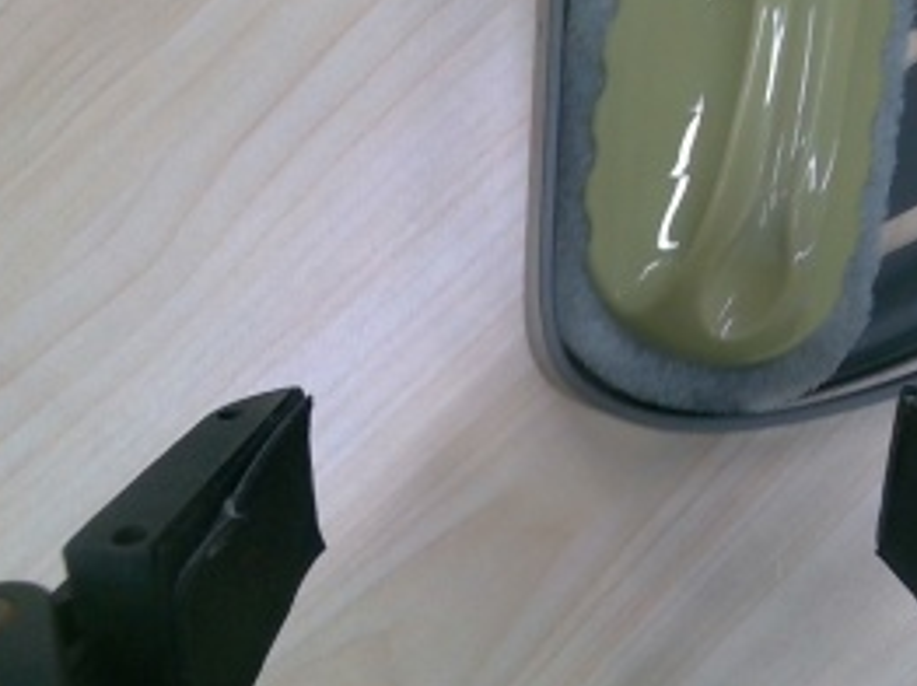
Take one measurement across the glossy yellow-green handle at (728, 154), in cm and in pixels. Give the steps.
Actual size ≈ 5.9 cm
Opposite edges: (596, 138), (867, 172)
Size in pixels = √((867 − 596)² + (172 − 138)²) = 273 px
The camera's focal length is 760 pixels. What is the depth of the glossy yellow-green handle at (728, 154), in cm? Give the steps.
Distance = focal length × actual size / size in pixels = 760 × 5.9 / 273 = 16.4 cm
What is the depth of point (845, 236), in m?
0.163
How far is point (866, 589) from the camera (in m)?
0.203
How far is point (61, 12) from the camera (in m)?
0.184
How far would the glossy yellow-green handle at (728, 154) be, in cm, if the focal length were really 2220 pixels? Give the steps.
Distance = focal length × actual size / size in pixels = 2220 × 5.9 / 273 = 48.0 cm
